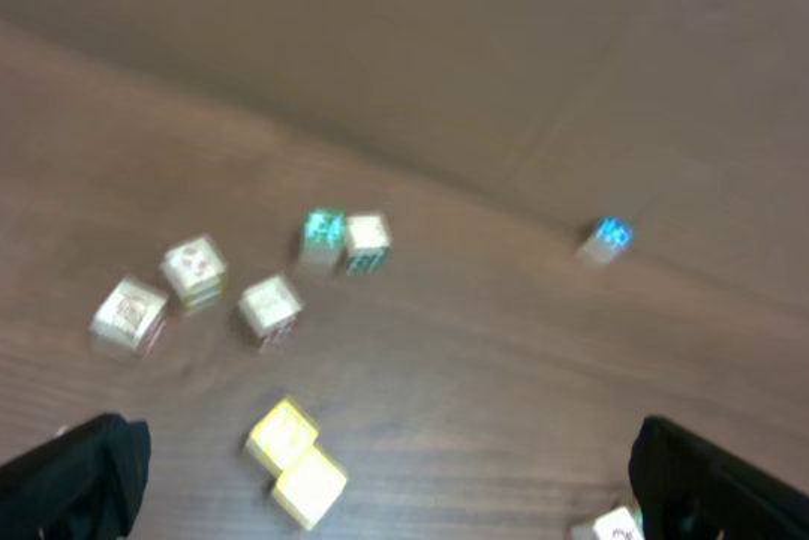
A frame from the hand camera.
Tell me the gap between the fingertips and the cream lettered wooden cube at pixel (x=312, y=482).
=> About 7.8 in.
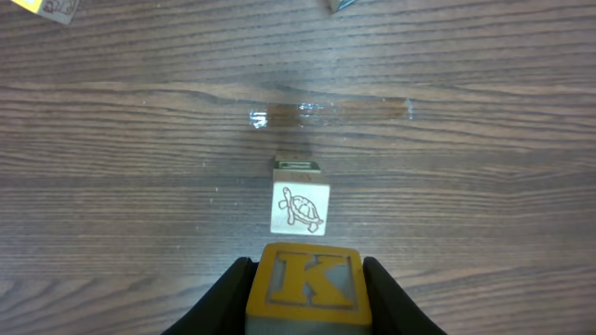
Tell me the gap between the fingertips and the turtle cube at pixel (x=301, y=184).
=> About 2.7 in.
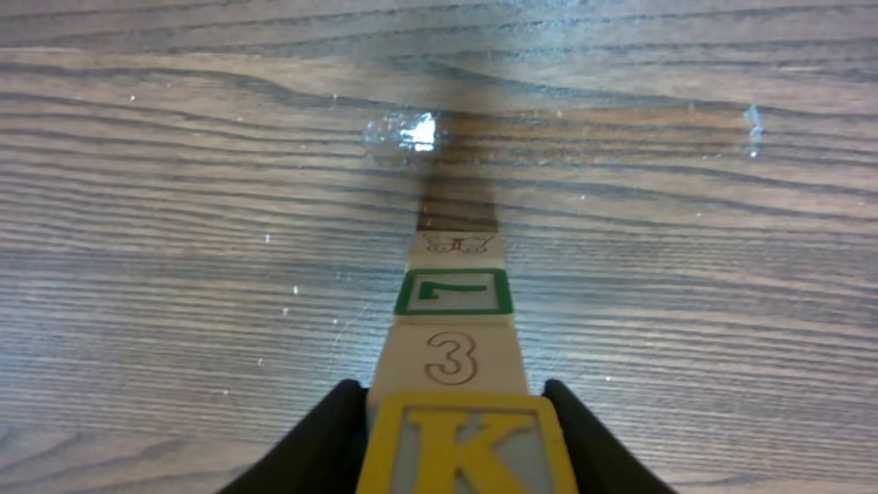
Tell me the gap between the fingertips and the cream lettered wooden cube at pixel (x=443, y=249).
=> About 2.5 in.
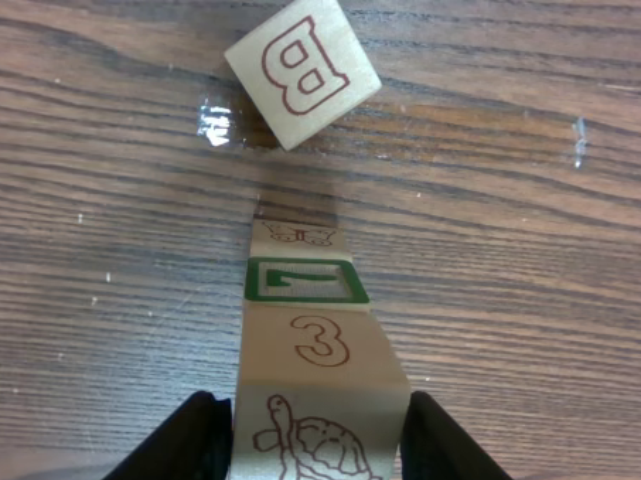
Tell me the gap between the fingertips and the turtle at pixel (x=321, y=450).
=> About 0.6 in.
